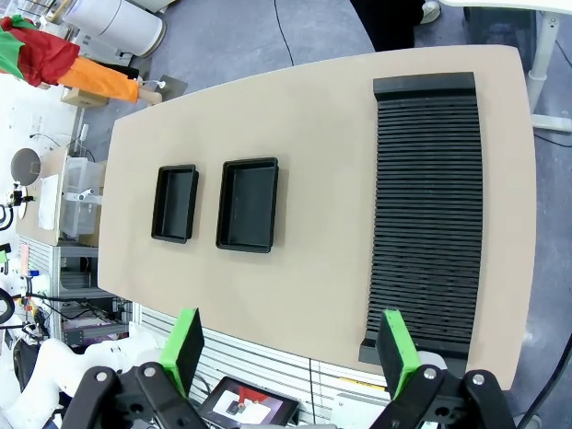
### How far from the camera would you say point (472, 67) is? Answer in a sentence.
The camera sees point (472, 67) at a depth of 48.2 cm.

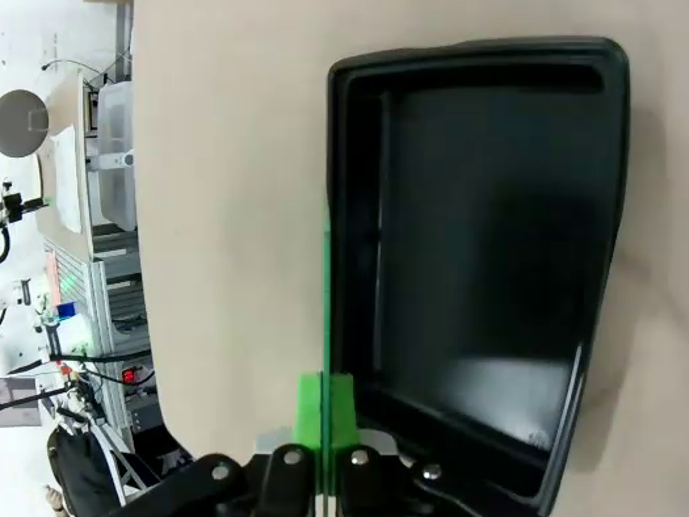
### How far from the camera would you say point (519, 235) is? Answer in a sentence.
The camera sees point (519, 235) at a depth of 19.4 cm.

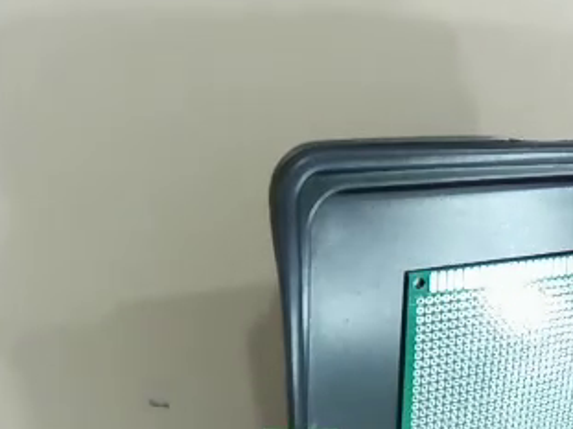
### How far from the camera would you say point (271, 146) is? Answer in a sentence.
The camera sees point (271, 146) at a depth of 19.5 cm.

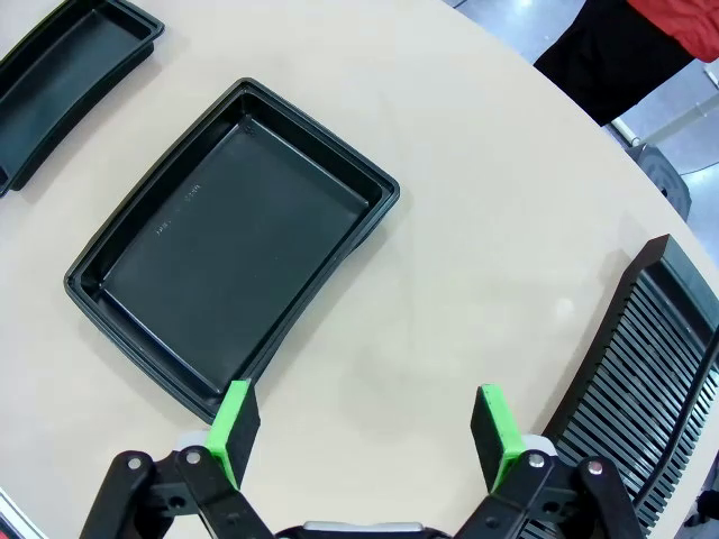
### How far from the camera would you say point (224, 382) is? Answer in a sentence.
The camera sees point (224, 382) at a depth of 24.4 cm.

